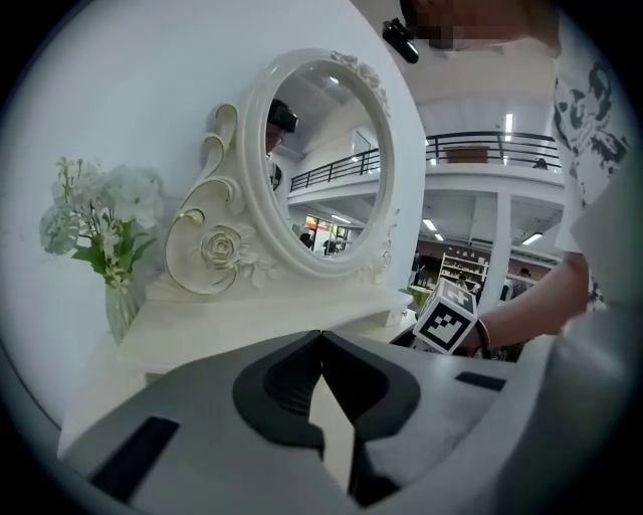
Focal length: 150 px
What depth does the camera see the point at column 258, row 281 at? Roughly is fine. 27 centimetres.
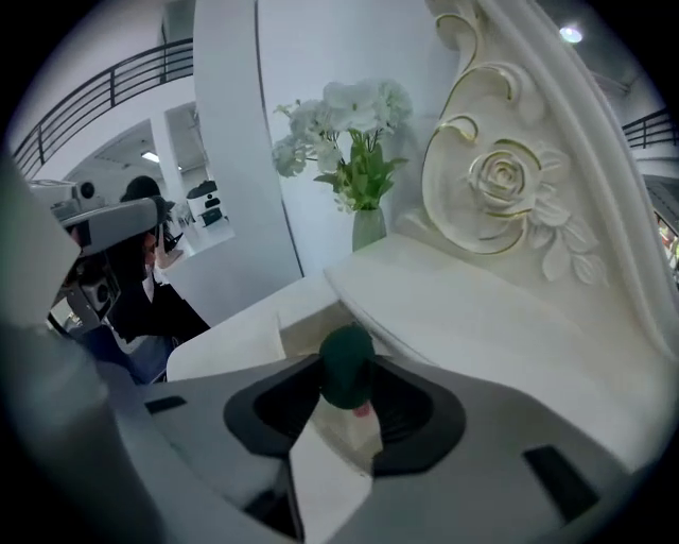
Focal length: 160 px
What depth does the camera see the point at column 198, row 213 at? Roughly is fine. 128 centimetres.
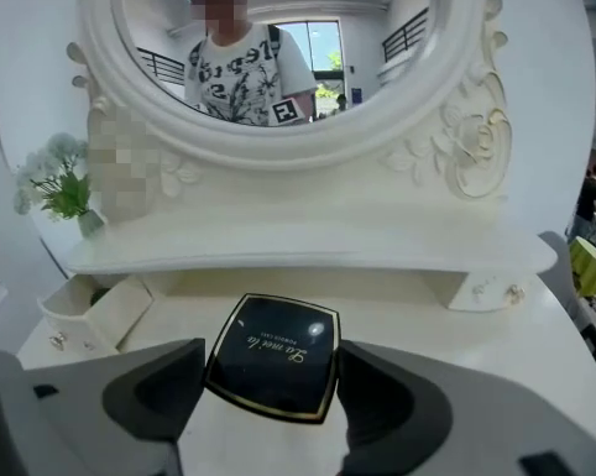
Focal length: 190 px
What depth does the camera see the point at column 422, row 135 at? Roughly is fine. 20 centimetres.
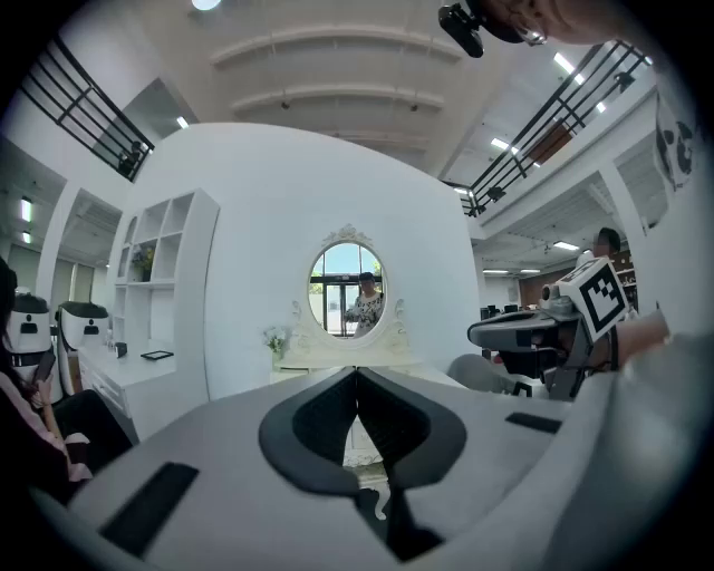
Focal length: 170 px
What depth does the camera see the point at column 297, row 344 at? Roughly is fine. 88 centimetres.
